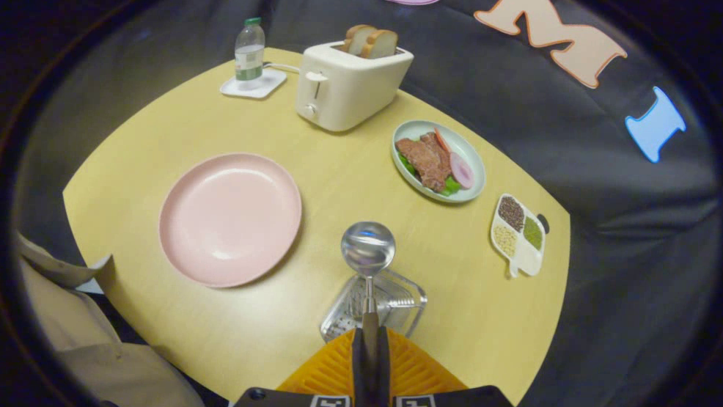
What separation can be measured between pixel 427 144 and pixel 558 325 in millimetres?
559

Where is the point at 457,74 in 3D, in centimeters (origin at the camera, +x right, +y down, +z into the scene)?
(24.4, -41.2, 52.2)

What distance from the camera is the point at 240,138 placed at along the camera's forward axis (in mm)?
395

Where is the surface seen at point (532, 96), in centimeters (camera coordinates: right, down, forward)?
(41.6, -33.5, 43.1)

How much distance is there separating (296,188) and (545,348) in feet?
2.021

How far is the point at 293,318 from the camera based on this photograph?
27.0cm

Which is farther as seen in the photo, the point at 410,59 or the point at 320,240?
the point at 410,59

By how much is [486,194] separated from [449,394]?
1.552 feet

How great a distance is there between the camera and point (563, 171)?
0.485 m

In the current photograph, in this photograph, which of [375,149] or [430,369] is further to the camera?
[375,149]

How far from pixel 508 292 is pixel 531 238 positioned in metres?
0.141

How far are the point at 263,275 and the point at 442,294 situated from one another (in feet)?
0.871

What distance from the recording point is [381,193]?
39.6cm

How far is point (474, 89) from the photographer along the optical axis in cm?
53.0

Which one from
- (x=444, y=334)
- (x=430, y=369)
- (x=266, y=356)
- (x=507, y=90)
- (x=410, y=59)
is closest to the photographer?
(x=430, y=369)

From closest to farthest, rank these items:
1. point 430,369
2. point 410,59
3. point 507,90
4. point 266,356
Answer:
point 430,369 → point 266,356 → point 410,59 → point 507,90

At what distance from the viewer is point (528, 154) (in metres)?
0.548

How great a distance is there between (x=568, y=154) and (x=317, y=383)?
72.5 centimetres

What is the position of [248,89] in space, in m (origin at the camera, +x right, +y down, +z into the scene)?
(-0.265, -0.321, 0.462)

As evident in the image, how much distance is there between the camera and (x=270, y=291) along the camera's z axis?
11.06 inches

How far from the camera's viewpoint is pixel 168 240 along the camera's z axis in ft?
0.862

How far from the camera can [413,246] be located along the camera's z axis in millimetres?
359

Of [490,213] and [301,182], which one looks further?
[490,213]
